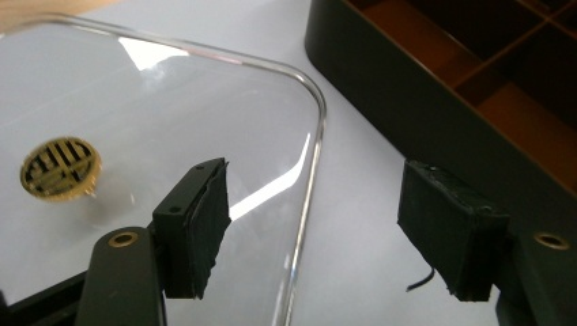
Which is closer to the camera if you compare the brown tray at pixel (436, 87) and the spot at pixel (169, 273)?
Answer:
The spot at pixel (169, 273)
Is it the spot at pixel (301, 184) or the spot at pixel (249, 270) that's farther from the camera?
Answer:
The spot at pixel (301, 184)
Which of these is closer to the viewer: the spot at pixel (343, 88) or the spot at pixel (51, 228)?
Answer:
The spot at pixel (51, 228)
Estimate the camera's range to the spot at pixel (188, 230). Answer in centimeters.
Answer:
6.8 centimeters
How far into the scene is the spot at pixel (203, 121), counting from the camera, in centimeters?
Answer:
19.9 centimeters
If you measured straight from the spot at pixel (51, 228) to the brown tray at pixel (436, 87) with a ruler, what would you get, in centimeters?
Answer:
21.9 centimeters
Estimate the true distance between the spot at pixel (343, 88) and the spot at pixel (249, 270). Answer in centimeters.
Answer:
13.9 centimeters
